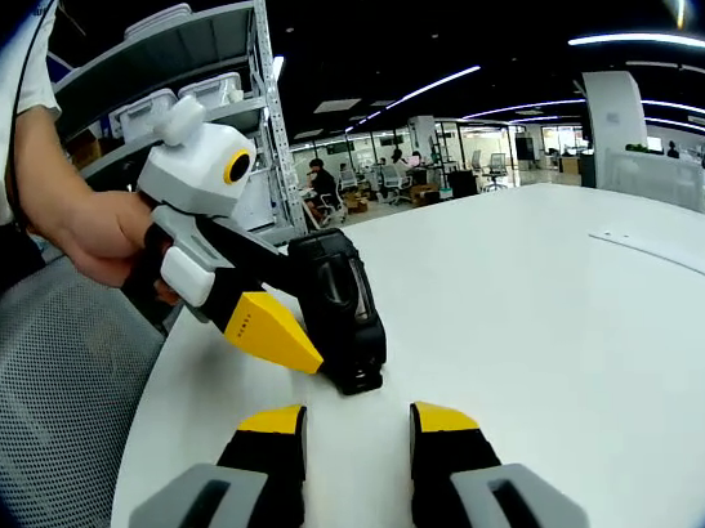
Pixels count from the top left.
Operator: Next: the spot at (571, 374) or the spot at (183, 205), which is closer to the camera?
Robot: the spot at (571, 374)
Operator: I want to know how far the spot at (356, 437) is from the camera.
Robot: 119 mm
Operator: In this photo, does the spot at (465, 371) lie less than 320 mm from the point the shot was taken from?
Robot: yes
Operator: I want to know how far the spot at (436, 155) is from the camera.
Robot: 5221 mm
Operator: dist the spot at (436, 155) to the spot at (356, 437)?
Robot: 5896 mm
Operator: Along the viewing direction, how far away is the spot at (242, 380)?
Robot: 179 mm
